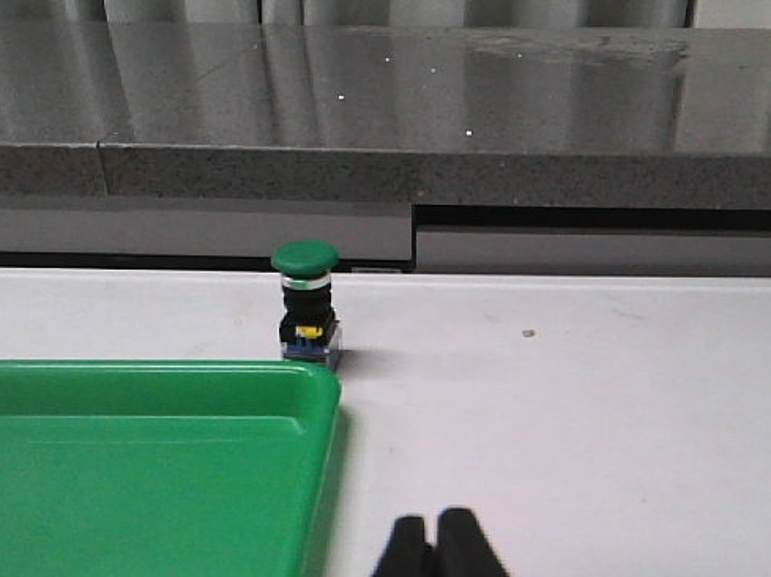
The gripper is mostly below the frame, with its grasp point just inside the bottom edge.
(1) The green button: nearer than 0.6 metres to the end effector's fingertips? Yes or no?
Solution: yes
